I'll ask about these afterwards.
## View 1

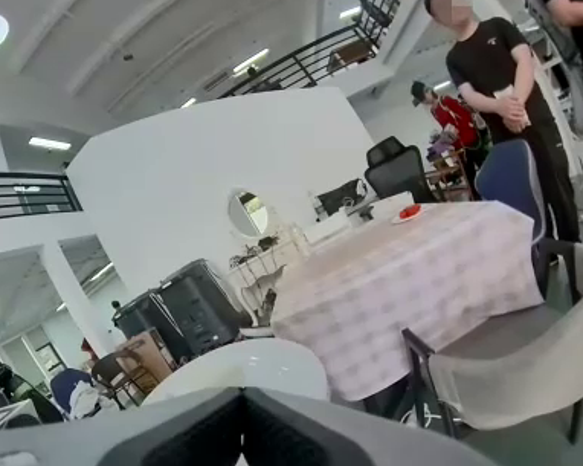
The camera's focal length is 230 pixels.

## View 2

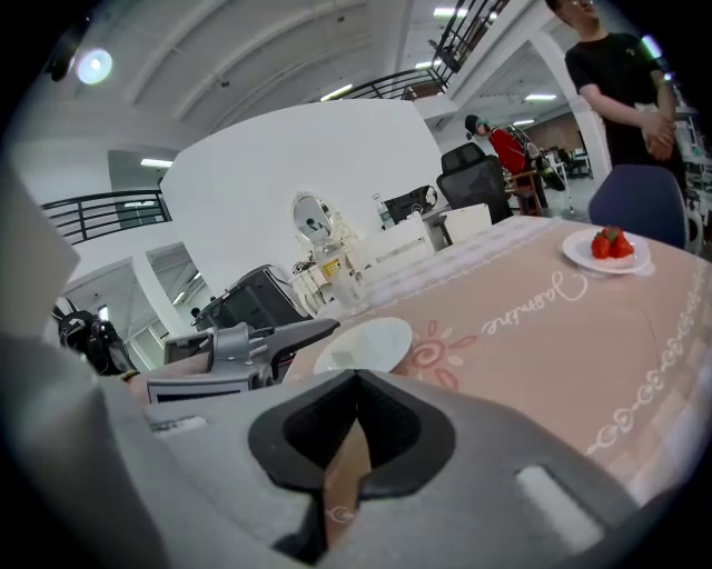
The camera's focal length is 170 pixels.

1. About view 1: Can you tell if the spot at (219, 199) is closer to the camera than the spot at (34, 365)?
yes
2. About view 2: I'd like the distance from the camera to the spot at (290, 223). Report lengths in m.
1.84
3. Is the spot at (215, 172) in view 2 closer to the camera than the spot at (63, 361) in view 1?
yes
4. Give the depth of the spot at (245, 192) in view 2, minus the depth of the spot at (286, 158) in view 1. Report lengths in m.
-0.92
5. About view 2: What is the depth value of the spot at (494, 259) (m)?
0.27
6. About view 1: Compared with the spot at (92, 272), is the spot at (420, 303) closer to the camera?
yes
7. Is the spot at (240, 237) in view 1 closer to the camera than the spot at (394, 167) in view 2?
no
